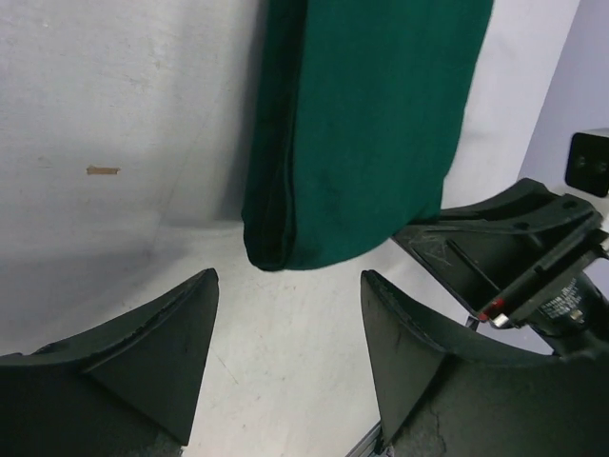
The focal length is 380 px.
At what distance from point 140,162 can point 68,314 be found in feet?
0.196

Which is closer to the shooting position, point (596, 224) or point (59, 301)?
point (59, 301)

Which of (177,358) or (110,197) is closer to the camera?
(177,358)

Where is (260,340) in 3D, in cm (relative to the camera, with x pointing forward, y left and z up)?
(22.6, 2.6, -6.5)

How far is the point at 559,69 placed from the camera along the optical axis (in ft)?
2.168

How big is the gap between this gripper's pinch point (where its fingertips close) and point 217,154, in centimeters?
5.9

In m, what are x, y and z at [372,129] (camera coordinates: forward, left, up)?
(0.185, -0.035, 0.051)

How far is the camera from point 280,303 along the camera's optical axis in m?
0.229

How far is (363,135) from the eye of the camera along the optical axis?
18.1 centimetres

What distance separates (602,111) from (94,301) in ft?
2.629

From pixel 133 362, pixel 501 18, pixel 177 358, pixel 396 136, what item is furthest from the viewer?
pixel 501 18

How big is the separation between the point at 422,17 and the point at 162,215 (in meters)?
0.158

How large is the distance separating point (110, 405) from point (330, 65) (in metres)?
0.140

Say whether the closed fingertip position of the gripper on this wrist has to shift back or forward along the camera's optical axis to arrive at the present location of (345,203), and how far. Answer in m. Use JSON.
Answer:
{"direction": "forward", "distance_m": 0.037}

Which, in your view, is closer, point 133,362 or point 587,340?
point 133,362

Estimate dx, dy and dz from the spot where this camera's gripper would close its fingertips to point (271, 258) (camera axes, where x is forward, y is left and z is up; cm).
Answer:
(1.2, 0.8, 0.6)

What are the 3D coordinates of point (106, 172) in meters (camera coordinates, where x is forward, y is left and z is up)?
(0.125, 0.066, 0.020)

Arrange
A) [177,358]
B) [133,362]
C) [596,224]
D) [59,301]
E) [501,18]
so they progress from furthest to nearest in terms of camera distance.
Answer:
[501,18]
[596,224]
[59,301]
[177,358]
[133,362]

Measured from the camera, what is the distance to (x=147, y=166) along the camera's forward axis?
0.444ft

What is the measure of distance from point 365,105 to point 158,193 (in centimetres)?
10.2

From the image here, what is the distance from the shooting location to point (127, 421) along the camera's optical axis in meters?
0.073

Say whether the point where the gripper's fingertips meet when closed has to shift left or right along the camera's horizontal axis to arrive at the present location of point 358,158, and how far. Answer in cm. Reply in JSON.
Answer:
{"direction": "right", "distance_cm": 3.2}

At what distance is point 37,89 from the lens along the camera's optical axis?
0.103 m

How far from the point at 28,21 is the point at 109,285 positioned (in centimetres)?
8.6

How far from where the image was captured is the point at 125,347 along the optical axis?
0.245 feet

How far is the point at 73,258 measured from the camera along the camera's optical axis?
0.126 metres

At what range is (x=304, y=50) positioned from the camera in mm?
143
